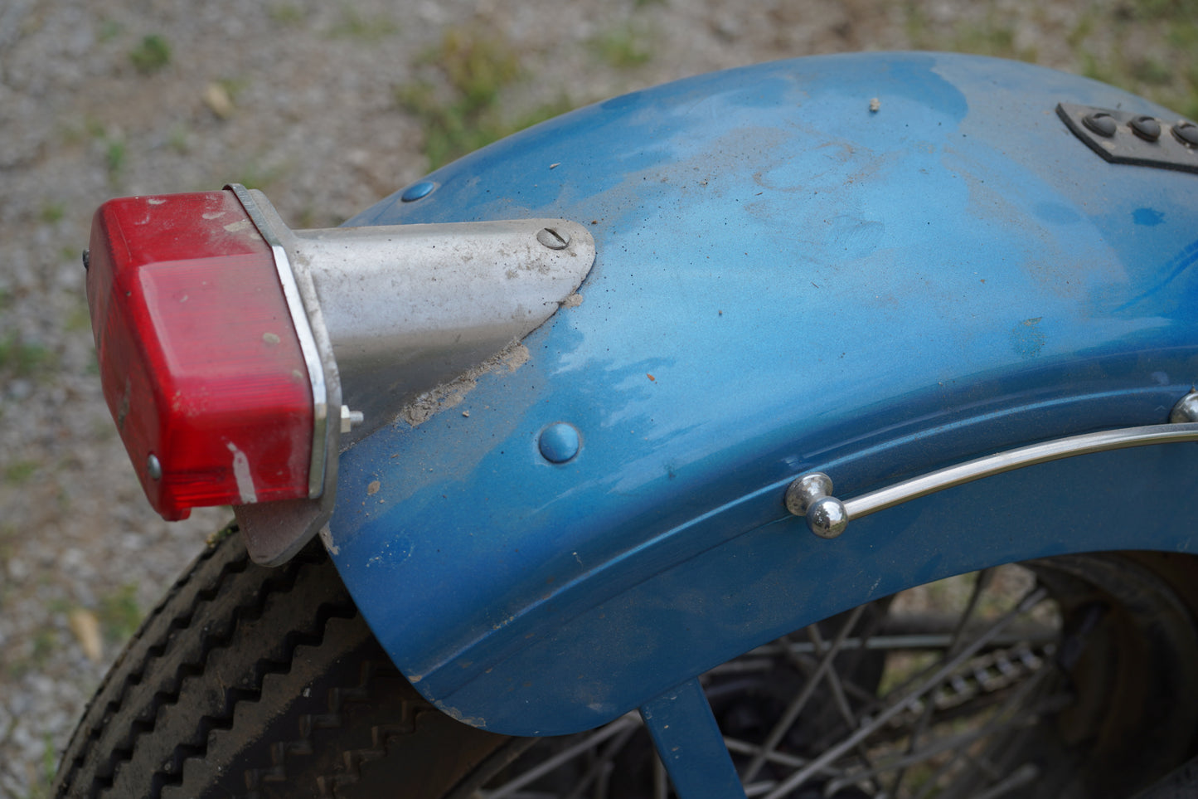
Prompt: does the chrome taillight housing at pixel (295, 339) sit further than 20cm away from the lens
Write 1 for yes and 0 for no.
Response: 1

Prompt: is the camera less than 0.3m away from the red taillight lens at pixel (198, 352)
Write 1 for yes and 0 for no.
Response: 0

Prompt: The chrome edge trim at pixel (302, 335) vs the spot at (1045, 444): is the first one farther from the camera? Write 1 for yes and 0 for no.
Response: 0

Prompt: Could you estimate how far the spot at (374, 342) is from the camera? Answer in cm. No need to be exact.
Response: 46

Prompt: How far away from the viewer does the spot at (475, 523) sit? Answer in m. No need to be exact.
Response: 0.46

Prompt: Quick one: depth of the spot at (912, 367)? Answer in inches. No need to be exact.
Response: 19

